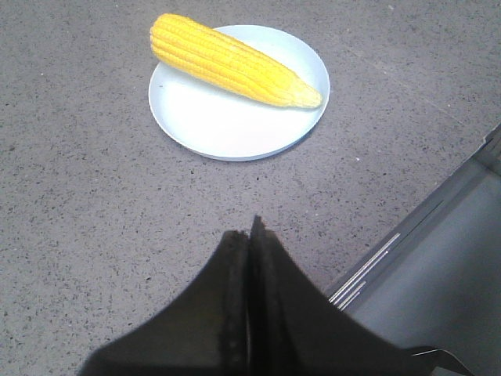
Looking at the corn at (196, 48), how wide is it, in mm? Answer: 46 millimeters
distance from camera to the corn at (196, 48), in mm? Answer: 370 millimeters
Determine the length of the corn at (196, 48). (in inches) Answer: 7 inches
